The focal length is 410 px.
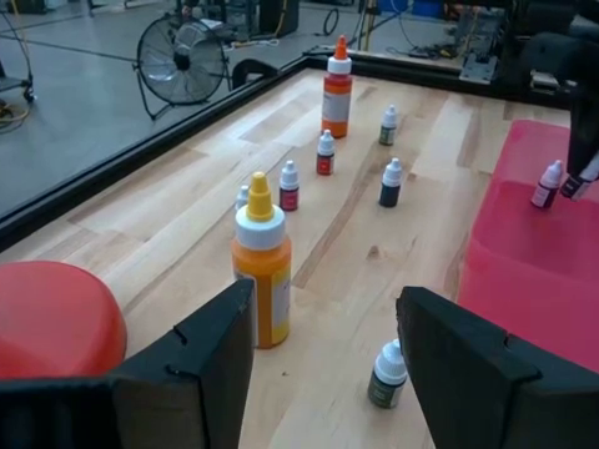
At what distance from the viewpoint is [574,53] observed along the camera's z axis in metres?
0.289

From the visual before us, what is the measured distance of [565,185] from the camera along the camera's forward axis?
378 mm

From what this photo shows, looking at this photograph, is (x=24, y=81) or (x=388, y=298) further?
(x=24, y=81)

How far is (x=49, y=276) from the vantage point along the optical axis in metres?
0.277

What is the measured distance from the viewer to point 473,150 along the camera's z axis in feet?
1.720

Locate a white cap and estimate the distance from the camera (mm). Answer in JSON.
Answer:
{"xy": [387, 376], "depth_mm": 222}

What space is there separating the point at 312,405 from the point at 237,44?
2.319 m

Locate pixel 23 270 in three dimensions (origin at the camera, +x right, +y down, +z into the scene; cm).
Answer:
(-19.6, 3.2, 28.1)

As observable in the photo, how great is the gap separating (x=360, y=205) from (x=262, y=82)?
356mm

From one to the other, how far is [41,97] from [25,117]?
26.3 cm

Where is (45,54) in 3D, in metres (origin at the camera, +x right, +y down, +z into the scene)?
(-1.729, -1.159, 2.710)

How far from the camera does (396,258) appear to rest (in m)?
0.348

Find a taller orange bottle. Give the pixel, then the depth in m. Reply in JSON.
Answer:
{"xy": [337, 90], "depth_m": 0.498}

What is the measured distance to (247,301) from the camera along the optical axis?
92mm

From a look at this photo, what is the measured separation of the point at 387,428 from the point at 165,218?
0.265 meters

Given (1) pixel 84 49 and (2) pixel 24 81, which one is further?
(1) pixel 84 49

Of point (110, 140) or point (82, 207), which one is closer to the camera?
point (82, 207)

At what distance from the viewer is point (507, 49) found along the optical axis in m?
0.629

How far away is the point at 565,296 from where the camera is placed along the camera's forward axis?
0.254 m

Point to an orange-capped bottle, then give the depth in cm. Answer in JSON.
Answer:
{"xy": [263, 263], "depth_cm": 22.7}
